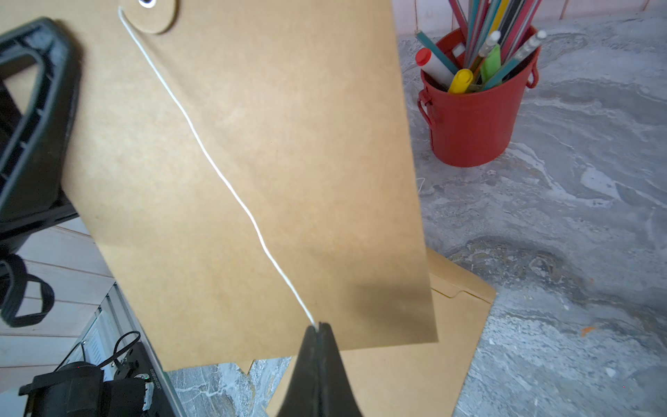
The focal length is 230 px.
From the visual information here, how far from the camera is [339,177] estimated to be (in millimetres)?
99

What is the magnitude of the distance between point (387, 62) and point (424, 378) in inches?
10.79

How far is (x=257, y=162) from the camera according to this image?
10.4 cm

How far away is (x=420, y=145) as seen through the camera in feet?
1.141

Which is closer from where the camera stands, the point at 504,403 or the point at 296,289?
the point at 296,289

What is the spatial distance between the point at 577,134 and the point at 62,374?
67.0 centimetres

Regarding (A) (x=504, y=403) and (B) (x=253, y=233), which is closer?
(B) (x=253, y=233)

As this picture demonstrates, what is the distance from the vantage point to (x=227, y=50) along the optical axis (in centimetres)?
9.2

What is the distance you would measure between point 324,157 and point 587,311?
28.0 centimetres

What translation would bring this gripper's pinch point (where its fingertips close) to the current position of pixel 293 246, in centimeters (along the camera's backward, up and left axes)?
(-1.6, 3.3, 1.3)

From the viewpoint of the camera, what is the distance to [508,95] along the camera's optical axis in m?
0.218

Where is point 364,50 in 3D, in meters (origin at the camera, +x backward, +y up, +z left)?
(-0.084, 0.052, -0.016)

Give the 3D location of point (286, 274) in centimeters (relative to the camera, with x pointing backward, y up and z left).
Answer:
(-11.6, -3.2, 1.7)

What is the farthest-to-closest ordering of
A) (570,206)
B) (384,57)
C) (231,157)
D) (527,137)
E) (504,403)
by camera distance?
(527,137) > (570,206) > (504,403) > (231,157) > (384,57)

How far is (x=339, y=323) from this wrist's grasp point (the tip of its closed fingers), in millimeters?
25

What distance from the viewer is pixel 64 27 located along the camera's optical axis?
0.095 metres

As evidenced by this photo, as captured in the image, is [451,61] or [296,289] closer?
[296,289]

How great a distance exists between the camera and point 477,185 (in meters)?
0.290

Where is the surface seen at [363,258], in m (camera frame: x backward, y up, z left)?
(-0.106, -0.022, -0.020)

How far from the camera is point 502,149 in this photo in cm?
28.6

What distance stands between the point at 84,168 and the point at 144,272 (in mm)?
57

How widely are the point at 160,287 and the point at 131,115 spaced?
86 millimetres

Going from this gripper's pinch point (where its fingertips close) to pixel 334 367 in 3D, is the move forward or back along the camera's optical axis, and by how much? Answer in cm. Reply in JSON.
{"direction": "back", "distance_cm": 2.5}

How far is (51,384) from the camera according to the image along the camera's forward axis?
0.280m

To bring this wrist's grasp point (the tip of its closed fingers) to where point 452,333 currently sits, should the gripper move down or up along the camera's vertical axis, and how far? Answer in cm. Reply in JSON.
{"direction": "down", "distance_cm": 7.3}

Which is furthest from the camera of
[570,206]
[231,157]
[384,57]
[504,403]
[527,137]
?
[527,137]

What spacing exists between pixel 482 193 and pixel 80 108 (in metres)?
0.355
